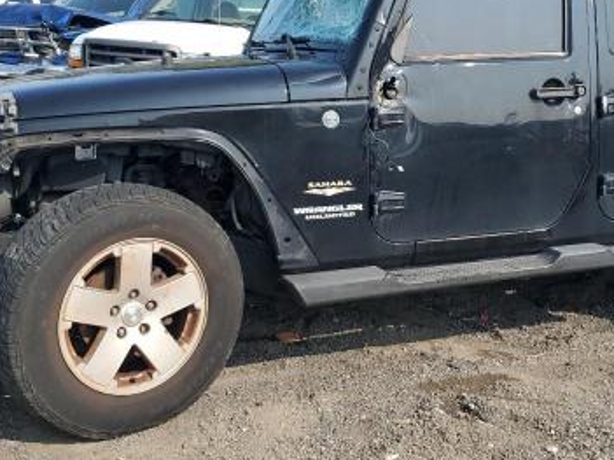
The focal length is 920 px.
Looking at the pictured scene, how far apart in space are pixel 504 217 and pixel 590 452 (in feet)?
3.66

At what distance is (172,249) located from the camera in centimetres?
361

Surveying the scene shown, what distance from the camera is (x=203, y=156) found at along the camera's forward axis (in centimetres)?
383

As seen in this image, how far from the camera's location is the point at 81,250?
3475 millimetres

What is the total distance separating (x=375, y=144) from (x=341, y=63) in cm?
37

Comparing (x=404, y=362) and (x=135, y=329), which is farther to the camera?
(x=404, y=362)

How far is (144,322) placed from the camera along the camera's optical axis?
362 centimetres

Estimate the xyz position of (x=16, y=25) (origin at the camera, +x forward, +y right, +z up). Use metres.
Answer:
(14.27, -4.39, 3.11)

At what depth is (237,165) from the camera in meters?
3.69

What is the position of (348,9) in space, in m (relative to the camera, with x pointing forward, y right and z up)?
(4.08, 0.19, 0.99)

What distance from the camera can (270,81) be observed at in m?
3.74

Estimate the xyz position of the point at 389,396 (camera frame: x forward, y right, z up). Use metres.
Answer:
(4.03, 0.36, -0.72)

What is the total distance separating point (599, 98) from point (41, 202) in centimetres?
251

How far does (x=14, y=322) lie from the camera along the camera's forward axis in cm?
341

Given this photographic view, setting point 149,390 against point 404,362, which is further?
point 404,362

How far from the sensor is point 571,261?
4.18 metres

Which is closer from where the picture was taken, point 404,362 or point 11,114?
point 11,114

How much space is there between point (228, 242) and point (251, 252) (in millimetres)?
358

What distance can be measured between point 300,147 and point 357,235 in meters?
0.46

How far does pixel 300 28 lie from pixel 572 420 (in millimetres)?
2204

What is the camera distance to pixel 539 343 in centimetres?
463
